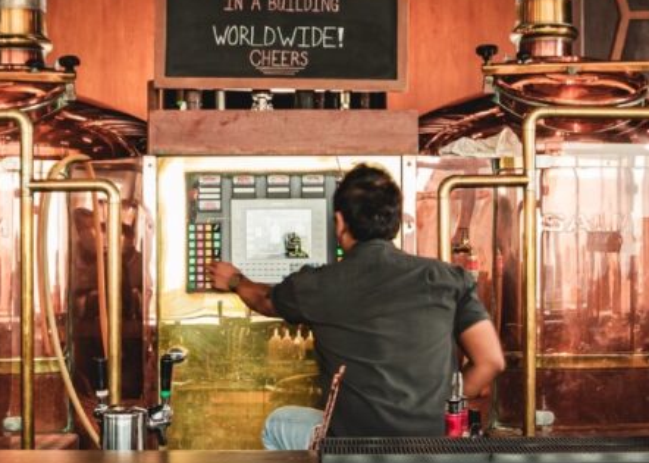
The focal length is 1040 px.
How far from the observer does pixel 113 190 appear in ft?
9.61

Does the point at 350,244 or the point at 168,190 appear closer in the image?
the point at 350,244

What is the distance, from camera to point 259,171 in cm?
383

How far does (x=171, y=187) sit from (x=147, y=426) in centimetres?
107

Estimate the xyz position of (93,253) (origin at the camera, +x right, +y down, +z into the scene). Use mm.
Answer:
(-1204, 114, 5347)

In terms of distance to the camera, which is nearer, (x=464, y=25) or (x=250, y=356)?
(x=250, y=356)

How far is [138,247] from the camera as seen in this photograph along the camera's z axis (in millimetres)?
5435

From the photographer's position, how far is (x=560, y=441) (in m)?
2.12

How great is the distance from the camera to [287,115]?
3625 millimetres

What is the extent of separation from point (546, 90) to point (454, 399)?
2.10 metres

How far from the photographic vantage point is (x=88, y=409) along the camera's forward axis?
5.14 m

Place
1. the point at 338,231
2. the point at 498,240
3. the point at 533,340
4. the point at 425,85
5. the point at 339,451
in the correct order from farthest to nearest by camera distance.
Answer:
the point at 425,85 → the point at 498,240 → the point at 338,231 → the point at 533,340 → the point at 339,451

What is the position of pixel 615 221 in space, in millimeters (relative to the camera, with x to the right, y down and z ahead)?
(1387, -51, 5024)

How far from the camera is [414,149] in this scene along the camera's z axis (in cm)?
374

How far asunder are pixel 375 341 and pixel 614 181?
2623 mm

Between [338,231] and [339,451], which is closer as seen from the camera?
[339,451]

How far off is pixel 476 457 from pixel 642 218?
10.9 feet

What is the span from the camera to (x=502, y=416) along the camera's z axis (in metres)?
5.00

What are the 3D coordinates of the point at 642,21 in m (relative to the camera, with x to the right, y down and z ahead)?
(2.19, -1.45, 7.25)

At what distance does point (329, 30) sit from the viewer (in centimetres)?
354

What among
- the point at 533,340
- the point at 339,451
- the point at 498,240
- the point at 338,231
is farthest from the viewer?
the point at 498,240

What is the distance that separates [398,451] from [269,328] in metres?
1.85

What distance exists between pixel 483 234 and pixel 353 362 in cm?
246
